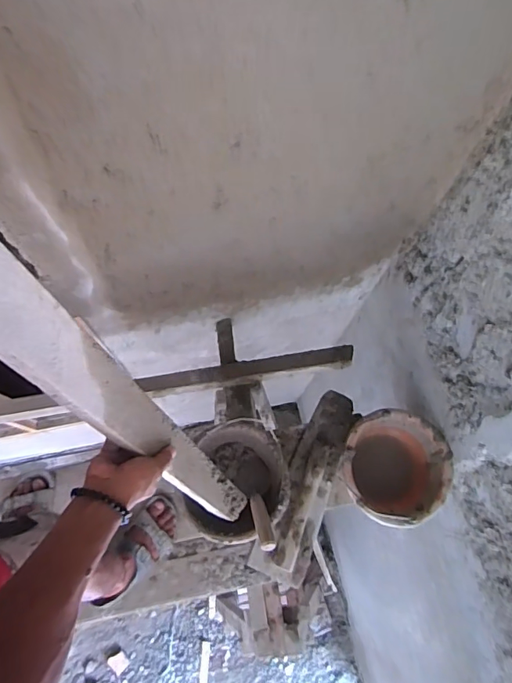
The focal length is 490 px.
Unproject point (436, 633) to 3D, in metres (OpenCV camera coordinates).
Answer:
(0.588, 0.951, 1.595)

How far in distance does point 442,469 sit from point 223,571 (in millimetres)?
592

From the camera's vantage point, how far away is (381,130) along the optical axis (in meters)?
0.756

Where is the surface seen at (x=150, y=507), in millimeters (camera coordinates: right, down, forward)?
(-266, 418, 1234)

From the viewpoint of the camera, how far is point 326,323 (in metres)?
1.710

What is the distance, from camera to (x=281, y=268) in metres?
1.190

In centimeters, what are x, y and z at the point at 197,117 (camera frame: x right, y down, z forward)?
(-7.9, -30.2, 66.1)

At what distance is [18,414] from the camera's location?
1317 mm

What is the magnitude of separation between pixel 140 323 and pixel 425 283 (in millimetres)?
746

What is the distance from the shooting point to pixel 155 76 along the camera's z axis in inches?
22.91

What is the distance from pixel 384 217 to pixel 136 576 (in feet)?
3.291

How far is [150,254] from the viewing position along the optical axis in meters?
0.988

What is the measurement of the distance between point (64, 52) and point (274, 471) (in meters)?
0.924

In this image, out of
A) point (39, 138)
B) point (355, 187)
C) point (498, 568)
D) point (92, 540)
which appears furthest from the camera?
point (498, 568)

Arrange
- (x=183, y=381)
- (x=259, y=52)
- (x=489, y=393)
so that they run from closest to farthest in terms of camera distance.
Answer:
(x=259, y=52), (x=489, y=393), (x=183, y=381)

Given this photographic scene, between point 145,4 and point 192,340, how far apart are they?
1.130 meters

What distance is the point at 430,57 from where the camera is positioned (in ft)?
2.090

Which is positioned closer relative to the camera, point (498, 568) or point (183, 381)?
point (498, 568)

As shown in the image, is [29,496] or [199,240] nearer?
[199,240]

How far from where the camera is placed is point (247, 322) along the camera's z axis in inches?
60.89

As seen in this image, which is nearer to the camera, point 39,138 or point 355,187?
point 39,138

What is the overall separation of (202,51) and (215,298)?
0.772m

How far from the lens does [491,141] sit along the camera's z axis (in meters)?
0.829
